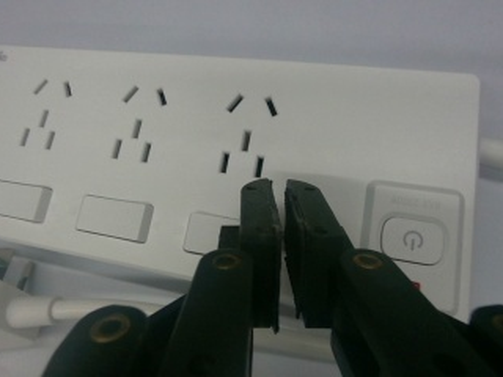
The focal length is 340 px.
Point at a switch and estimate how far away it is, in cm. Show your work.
Position in the image: (18, 200)
Edge pixels: (14, 217), (21, 184)
Span in pixels = √((21 − 14)² + (217 − 184)²) = 34 px
Physical span ≈ 1.3 cm
Depth = focal length × physical span / span in pixels = 340 × 1.3 / 34 = 13.0 cm
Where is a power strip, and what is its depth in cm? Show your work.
Position in the image: (106, 146)
Edge pixels: (190, 276), (222, 58)
Span in pixels = √((222 − 190)² + (276 − 58)²) = 220 px
Physical span ≈ 8.3 cm
Depth = focal length × physical span / span in pixels = 340 × 8.3 / 220 = 12.8 cm
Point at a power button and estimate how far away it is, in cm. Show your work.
Position in the image: (411, 237)
Edge pixels: (409, 262), (415, 220)
Span in pixels = √((415 − 409)² + (262 − 220)²) = 42 px
Physical span ≈ 1.3 cm
Depth = focal length × physical span / span in pixels = 340 × 1.3 / 42 = 10.5 cm
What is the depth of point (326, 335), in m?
0.11
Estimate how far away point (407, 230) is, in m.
0.10
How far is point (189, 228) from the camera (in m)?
0.12
